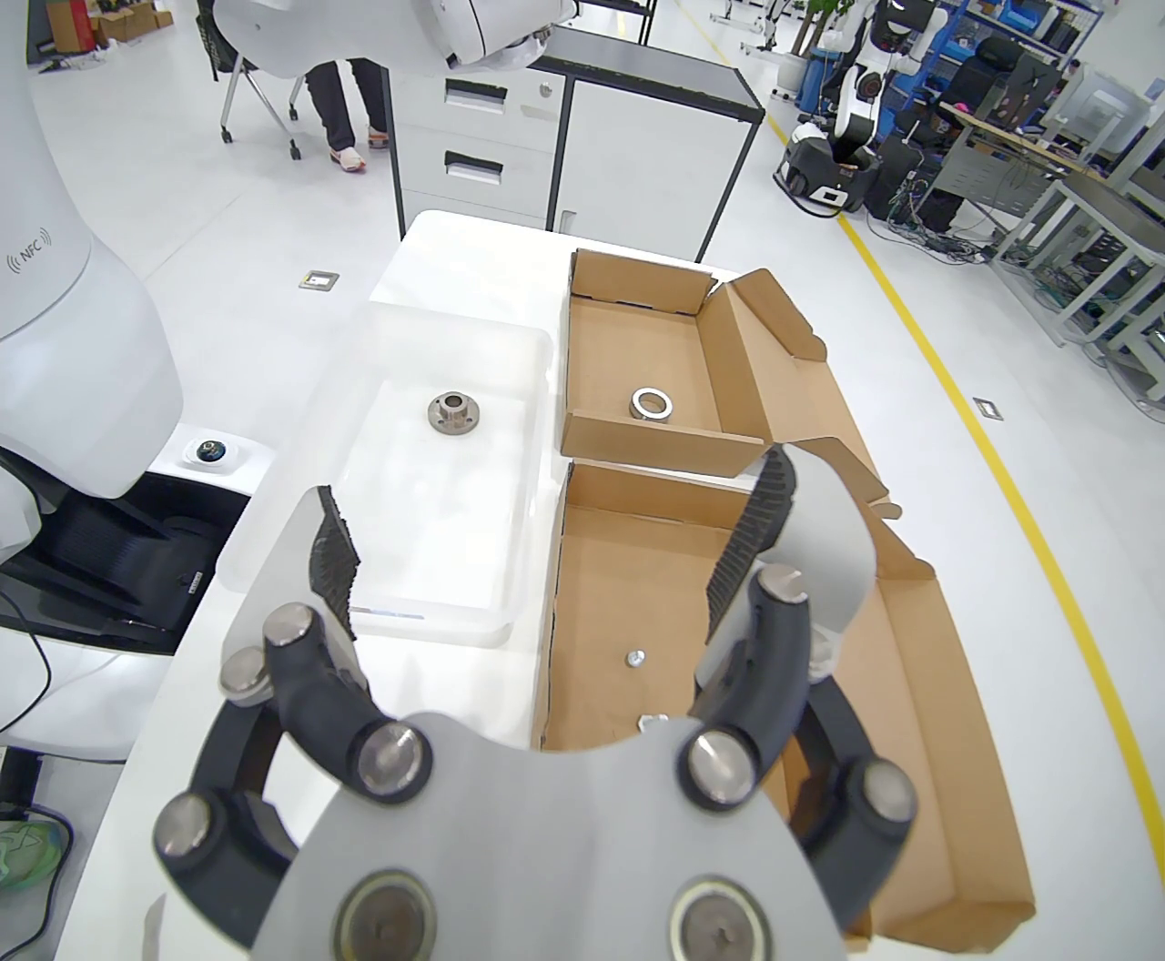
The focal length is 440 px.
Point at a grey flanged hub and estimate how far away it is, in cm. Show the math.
Position in the image: (452, 409)
Endpoints: (427, 413), (479, 413)
Size in pixels = 479 - 427 = 52 px
Real size ≈ 5.4 cm
Distance from the camera = focal length · real size / size in pixels = 440 · 5.4 / 52 = 45.7 cm
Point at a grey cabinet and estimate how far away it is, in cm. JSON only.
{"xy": [582, 136], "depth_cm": 86.5}
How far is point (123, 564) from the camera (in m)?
0.70
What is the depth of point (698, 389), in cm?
57.9
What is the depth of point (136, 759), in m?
0.28
